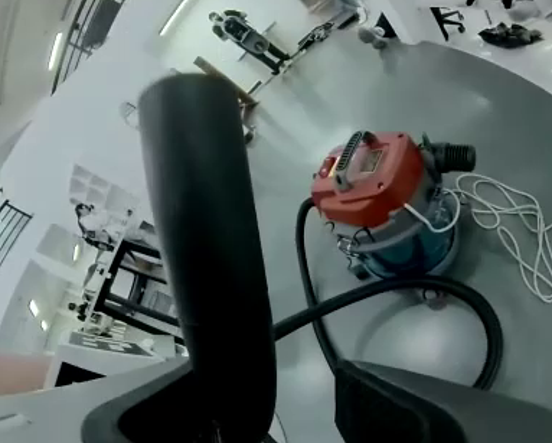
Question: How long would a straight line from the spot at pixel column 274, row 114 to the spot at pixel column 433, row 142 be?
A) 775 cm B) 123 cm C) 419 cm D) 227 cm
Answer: D)

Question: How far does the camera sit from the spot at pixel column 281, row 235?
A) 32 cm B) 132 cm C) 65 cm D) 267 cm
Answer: B)

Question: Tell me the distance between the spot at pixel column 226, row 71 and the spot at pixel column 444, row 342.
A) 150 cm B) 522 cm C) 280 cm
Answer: B)

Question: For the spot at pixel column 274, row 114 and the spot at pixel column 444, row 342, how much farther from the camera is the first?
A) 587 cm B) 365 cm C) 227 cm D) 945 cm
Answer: C)

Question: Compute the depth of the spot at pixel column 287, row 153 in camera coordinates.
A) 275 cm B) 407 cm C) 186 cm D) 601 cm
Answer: C)

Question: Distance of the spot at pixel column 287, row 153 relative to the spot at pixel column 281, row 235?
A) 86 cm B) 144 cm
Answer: A)

